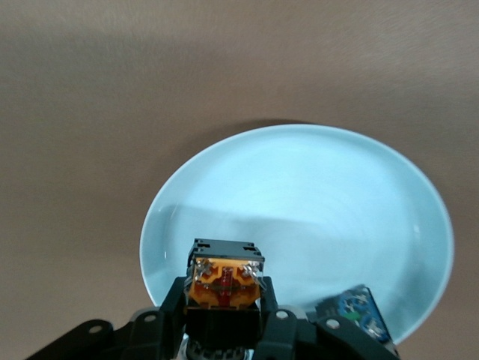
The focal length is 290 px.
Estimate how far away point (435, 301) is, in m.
0.175
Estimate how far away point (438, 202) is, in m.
0.151
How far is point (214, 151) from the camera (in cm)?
15.0
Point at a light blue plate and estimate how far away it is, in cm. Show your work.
Pixel: (340, 213)
Edges: (152, 201), (453, 248)
Span in pixels = √((453 - 152)² + (248 - 201)²) = 305 px
Actual span ≈ 17.0 cm
Distance = focal length · actual span / span in pixels = 290 · 17.0 / 305 = 16.2 cm
